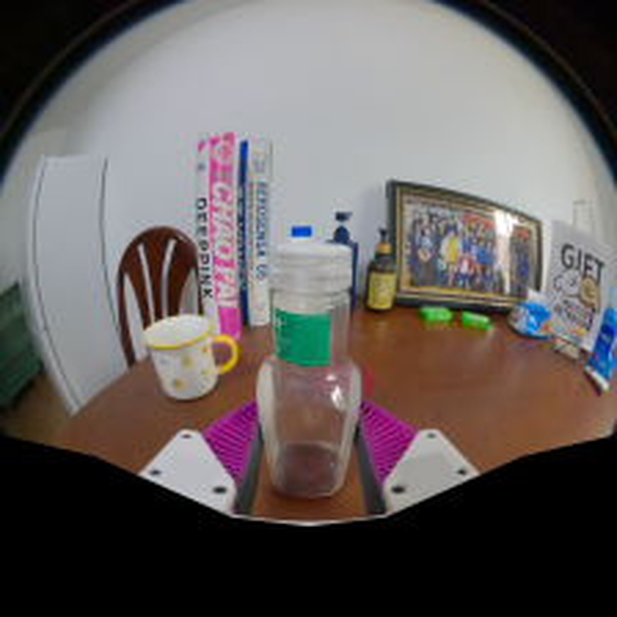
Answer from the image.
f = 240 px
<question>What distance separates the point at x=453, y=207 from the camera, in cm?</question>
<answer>55cm.</answer>
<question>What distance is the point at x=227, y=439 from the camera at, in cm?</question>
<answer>9cm.</answer>
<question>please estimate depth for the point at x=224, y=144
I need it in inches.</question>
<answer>12in.</answer>
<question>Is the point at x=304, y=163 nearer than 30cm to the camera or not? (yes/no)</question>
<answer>No.</answer>
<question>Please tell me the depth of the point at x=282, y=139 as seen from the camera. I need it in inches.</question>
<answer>24in.</answer>
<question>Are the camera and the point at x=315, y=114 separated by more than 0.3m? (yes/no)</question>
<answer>Yes.</answer>
